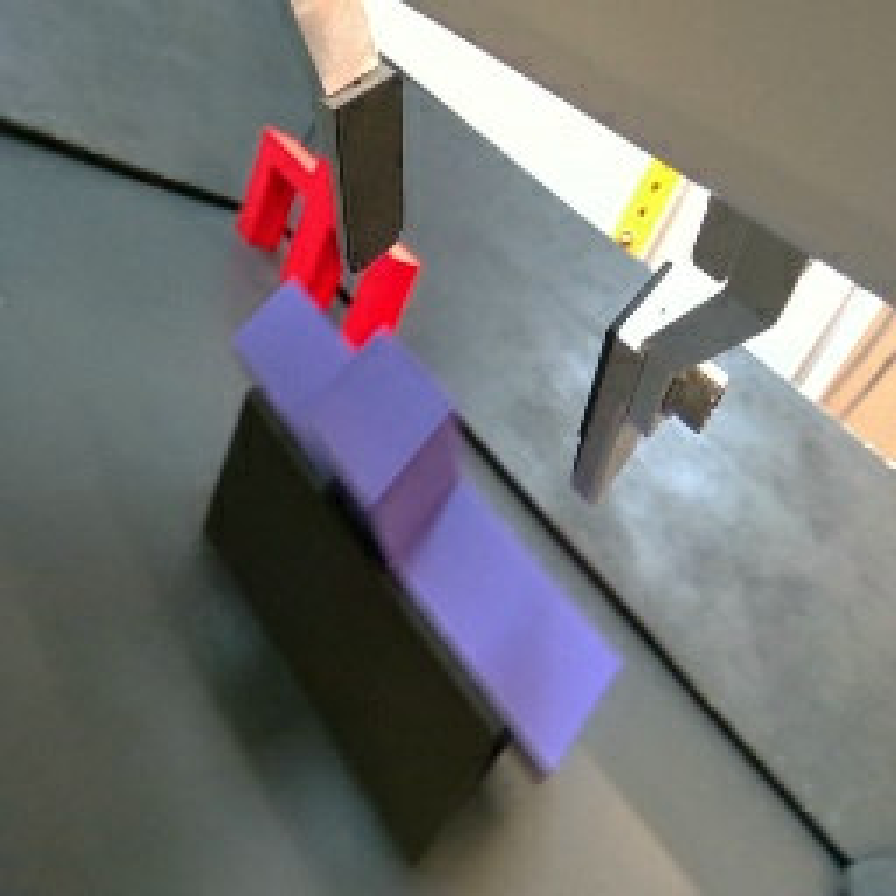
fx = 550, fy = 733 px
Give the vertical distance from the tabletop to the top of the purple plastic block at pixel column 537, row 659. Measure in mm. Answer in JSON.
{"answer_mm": 71}
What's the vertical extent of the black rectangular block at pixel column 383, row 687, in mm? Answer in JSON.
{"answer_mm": 48}
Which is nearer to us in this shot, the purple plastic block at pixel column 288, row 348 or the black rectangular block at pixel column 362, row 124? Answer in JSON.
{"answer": "black rectangular block"}
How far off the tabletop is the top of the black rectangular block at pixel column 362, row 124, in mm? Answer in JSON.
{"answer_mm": 137}
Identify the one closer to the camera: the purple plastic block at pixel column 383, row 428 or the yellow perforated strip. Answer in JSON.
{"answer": "purple plastic block"}
